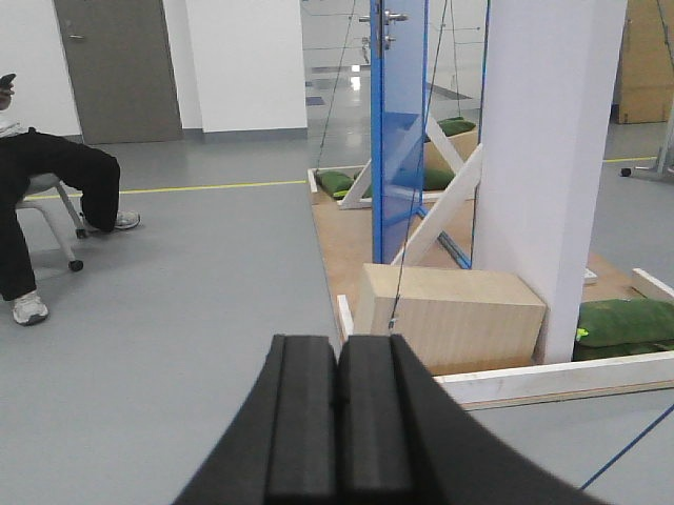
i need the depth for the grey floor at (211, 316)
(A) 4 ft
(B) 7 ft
(B) 7 ft
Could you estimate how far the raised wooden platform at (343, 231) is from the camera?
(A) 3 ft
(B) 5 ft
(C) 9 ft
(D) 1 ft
(C) 9 ft
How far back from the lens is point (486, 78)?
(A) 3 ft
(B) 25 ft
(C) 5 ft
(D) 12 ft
(C) 5 ft
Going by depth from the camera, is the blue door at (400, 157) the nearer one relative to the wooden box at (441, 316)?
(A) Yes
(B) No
(B) No
